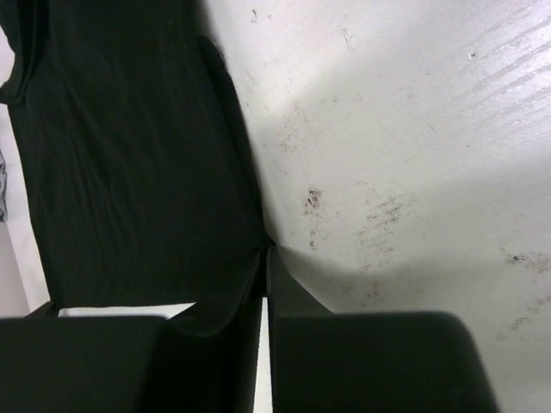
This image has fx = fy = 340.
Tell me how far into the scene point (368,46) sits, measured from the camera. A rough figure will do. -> From the lens, point (368,46) is about 0.11 meters away.
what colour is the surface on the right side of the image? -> It's white with dark scuff marks.
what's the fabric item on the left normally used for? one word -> Wearing
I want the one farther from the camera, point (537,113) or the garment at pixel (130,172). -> Comparing how far point (537,113) and the garment at pixel (130,172) are from the camera, the farther is the garment at pixel (130,172).
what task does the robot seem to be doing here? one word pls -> Folding
